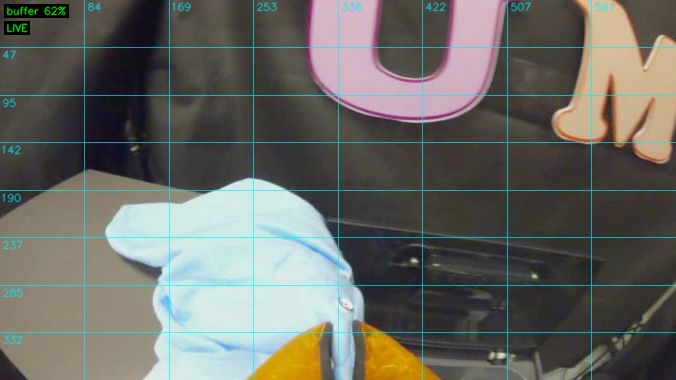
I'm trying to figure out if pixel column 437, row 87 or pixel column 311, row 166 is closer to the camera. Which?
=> Pixel column 437, row 87
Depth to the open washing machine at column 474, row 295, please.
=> 31.1 centimeters
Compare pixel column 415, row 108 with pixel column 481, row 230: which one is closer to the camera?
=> Pixel column 415, row 108
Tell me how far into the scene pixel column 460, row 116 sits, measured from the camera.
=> 40.4 centimeters
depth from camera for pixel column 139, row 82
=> 39.5 centimeters
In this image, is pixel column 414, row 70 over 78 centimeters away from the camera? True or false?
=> False
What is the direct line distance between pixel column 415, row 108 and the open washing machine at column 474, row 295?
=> 29.7 centimeters
